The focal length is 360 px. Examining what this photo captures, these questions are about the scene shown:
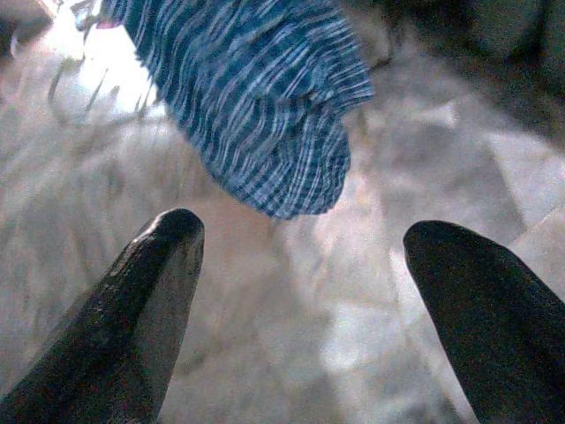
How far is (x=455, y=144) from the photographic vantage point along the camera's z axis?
948 millimetres

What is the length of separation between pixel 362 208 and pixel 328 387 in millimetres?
423

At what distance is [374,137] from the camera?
3.383 feet

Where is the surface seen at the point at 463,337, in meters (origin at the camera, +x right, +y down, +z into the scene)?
(0.038, 0.028, 0.077)

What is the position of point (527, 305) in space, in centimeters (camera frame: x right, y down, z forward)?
(4.2, 1.6, 6.1)

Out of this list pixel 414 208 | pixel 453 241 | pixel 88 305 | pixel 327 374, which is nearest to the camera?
pixel 88 305

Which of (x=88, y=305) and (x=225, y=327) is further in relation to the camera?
(x=225, y=327)

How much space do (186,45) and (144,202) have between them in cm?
93.7

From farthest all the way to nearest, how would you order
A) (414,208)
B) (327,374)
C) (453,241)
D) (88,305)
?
(414,208) > (327,374) > (453,241) > (88,305)

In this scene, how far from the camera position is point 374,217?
87.7 cm

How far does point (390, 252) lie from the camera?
818mm

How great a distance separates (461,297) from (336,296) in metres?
0.741

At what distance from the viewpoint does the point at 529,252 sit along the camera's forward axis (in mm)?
761

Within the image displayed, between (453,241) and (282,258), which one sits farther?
(282,258)

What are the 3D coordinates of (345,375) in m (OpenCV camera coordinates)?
(0.118, 0.326, 0.700)

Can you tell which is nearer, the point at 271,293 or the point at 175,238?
the point at 175,238

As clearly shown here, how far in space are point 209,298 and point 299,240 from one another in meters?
0.261

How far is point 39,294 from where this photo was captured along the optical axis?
38.93 inches

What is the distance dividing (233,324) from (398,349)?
0.362 m

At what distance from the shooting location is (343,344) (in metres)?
0.735

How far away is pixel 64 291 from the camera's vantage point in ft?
3.187

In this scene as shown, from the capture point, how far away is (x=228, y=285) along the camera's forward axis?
0.874 m

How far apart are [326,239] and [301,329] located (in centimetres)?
22.4
